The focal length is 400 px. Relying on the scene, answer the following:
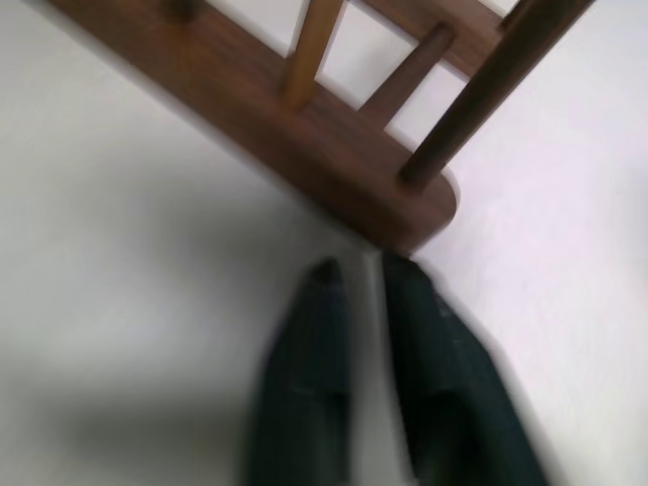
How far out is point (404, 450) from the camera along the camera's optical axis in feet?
0.25

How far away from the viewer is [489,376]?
0.06m

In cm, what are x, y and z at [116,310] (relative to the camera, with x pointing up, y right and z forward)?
(-1.5, -4.5, 8.9)

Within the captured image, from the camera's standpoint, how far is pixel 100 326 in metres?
0.09

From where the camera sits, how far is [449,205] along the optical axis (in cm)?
10.2

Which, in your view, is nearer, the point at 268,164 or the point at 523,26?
the point at 523,26

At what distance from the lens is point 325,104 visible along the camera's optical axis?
4.15 inches

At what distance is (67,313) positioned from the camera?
86 millimetres

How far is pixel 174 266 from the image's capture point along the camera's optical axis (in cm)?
9.6

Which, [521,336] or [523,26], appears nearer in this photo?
[523,26]

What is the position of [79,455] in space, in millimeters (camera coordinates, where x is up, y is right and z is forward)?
(-41, -46, 76)

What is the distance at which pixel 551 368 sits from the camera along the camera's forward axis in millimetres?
108

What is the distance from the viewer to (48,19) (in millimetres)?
118

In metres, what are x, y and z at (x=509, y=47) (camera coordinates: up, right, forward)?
(0.033, 0.032, 0.067)

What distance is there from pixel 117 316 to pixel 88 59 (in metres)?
0.08

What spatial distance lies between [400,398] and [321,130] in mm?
66

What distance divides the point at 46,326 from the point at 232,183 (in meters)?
0.06

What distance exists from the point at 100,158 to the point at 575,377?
0.462 ft

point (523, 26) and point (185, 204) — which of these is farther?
point (185, 204)

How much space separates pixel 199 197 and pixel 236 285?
26 mm

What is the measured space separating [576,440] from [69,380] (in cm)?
12.1
